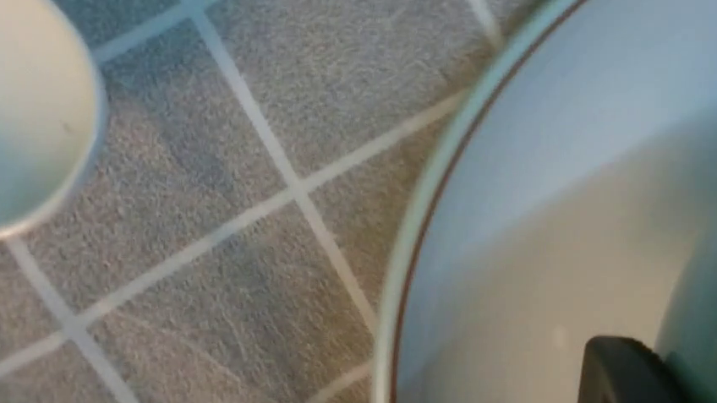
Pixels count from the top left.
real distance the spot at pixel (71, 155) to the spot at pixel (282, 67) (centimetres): 4.0
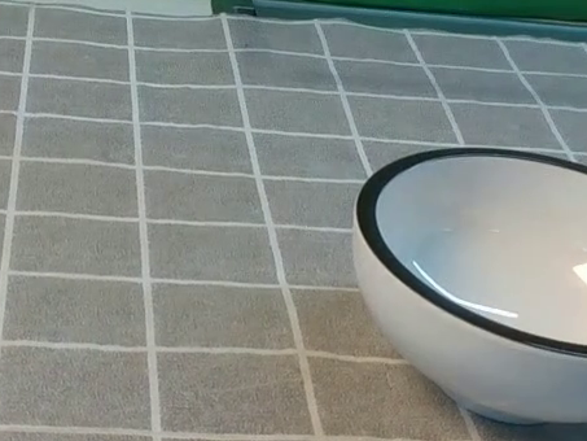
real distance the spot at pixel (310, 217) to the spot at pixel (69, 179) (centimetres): 9.5
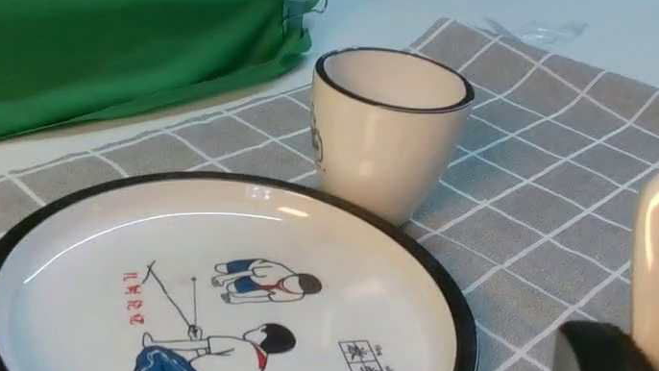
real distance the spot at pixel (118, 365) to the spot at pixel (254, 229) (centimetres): 10.6
